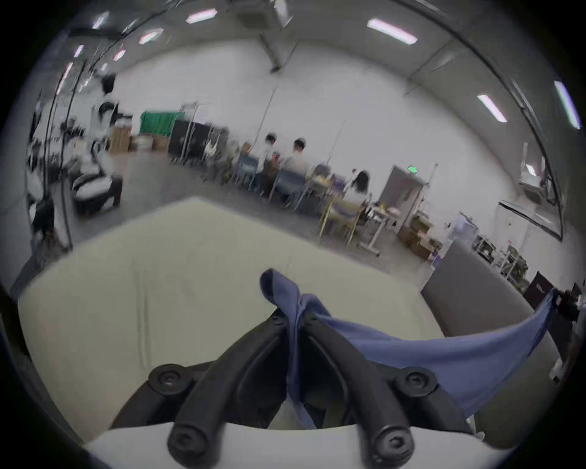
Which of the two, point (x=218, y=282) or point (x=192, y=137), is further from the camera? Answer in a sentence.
Of point (x=218, y=282) and point (x=192, y=137), the one with the larger depth is point (x=192, y=137).
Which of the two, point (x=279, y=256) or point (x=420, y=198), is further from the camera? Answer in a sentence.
Of point (x=279, y=256) and point (x=420, y=198), the one with the larger depth is point (x=420, y=198).
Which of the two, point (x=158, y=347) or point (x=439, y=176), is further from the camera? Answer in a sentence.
Of point (x=158, y=347) and point (x=439, y=176), the one with the larger depth is point (x=439, y=176).
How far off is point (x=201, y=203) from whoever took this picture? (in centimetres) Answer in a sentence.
The camera is separated from point (x=201, y=203) by 120 cm.
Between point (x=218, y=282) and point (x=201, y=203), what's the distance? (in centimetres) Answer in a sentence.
The straight-line distance between point (x=218, y=282) and point (x=201, y=203) is 83 cm.
